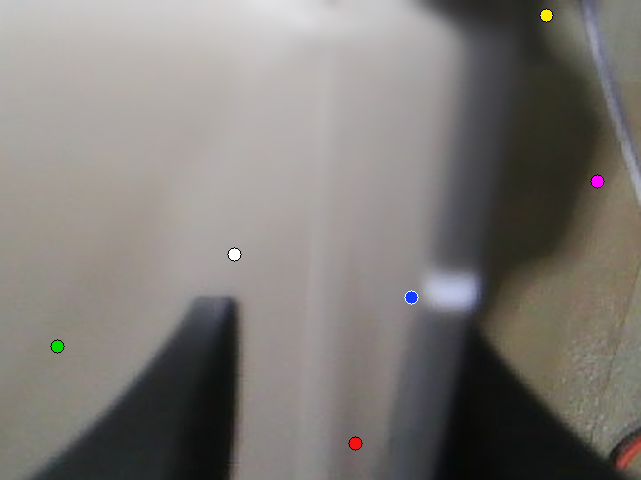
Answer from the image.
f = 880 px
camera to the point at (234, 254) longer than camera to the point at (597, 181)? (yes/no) No
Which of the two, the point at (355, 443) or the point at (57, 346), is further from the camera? The point at (57, 346)
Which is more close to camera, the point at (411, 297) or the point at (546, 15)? The point at (411, 297)
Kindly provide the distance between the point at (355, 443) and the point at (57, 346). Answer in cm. 11.9 cm
